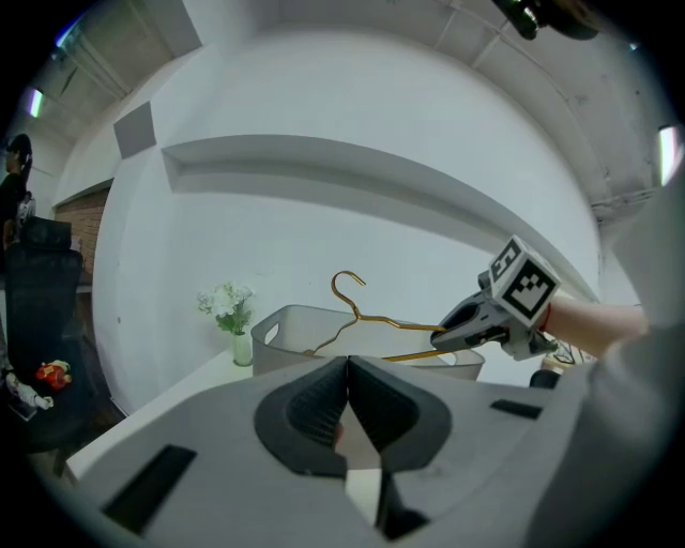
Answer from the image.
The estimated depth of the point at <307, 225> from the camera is 22 inches.
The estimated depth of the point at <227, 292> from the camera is 14 inches.
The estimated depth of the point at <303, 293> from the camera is 22 inches.
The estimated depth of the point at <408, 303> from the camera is 23 inches.
